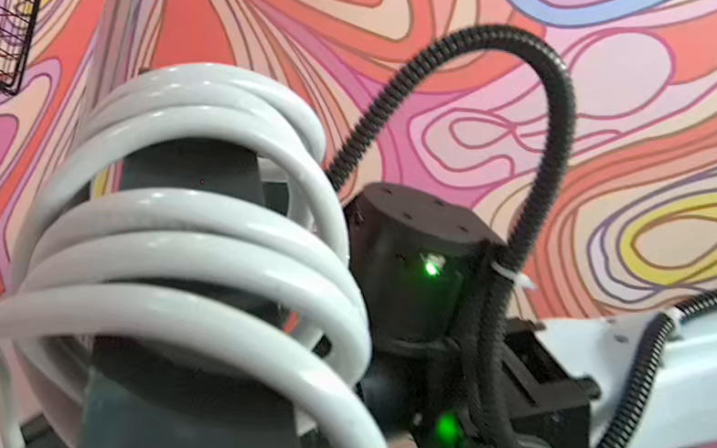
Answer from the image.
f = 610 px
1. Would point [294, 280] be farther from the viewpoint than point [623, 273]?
no
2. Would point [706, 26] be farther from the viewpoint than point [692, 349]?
yes
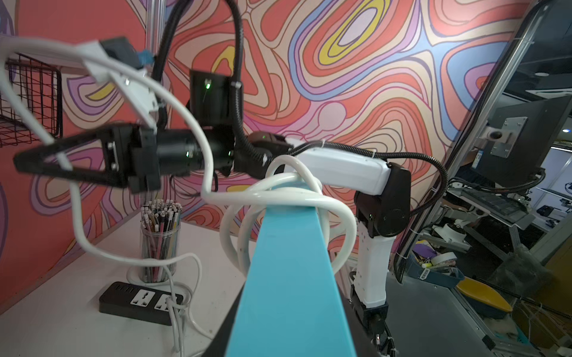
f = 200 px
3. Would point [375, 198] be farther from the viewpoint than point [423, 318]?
no
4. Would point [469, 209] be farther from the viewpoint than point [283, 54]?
yes
